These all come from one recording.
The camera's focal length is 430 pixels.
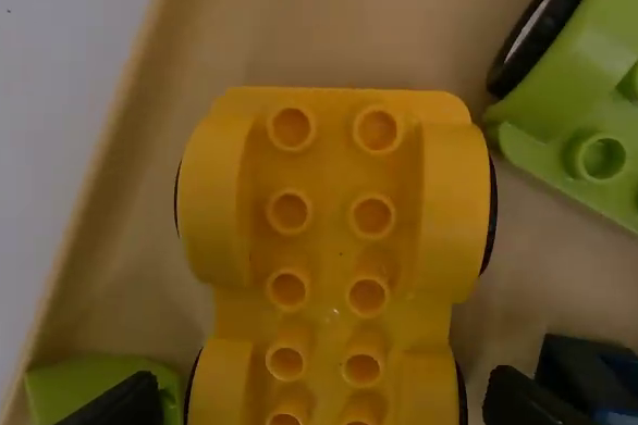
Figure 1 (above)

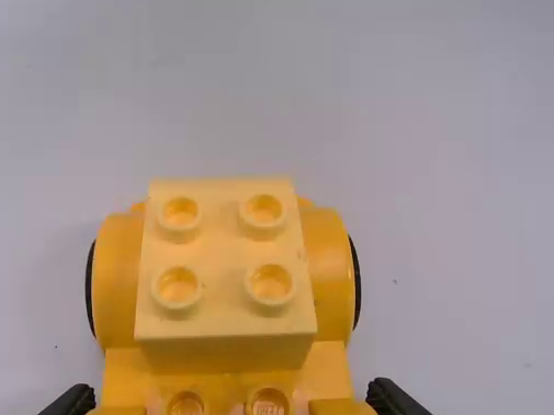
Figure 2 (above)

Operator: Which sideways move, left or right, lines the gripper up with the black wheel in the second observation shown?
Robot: left
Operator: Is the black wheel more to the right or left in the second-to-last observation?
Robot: right
